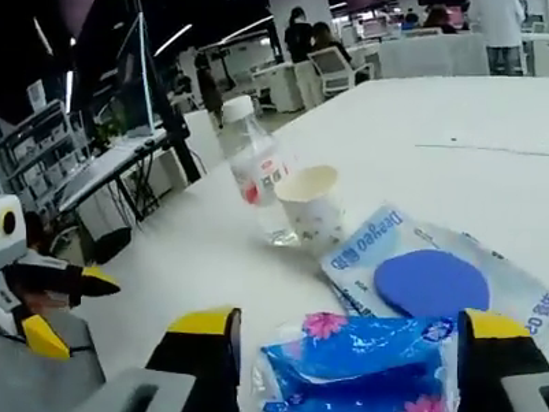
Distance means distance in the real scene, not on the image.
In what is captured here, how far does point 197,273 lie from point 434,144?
42.6cm

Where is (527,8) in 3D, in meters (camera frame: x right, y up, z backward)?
(4.058, 3.418, -2.568)

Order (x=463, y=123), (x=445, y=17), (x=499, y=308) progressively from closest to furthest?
(x=499, y=308) < (x=463, y=123) < (x=445, y=17)

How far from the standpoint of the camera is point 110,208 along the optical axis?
1565mm

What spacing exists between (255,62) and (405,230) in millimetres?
5296

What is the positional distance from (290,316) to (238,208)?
25.3 centimetres

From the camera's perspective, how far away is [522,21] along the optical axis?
1.403 m

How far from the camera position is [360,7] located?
2.873m

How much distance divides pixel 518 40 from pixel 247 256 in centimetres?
280.7

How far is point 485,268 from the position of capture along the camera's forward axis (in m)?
0.191

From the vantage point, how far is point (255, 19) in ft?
15.558

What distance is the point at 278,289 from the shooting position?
29.4cm

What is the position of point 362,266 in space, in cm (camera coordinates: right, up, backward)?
(8.2, -5.9, -26.2)

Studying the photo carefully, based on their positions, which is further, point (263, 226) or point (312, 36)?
point (312, 36)

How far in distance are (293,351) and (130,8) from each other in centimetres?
74.1

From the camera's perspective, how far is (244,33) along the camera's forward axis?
15.868 feet

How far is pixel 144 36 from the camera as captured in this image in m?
0.489

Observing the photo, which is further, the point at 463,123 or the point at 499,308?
the point at 463,123

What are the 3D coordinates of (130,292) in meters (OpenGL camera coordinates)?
(-0.223, -0.128, -0.384)

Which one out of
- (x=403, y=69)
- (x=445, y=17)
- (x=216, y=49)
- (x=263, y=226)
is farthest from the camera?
(x=216, y=49)

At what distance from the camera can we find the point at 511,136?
359 mm

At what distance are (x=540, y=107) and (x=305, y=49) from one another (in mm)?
3189

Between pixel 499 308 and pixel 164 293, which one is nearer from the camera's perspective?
pixel 499 308
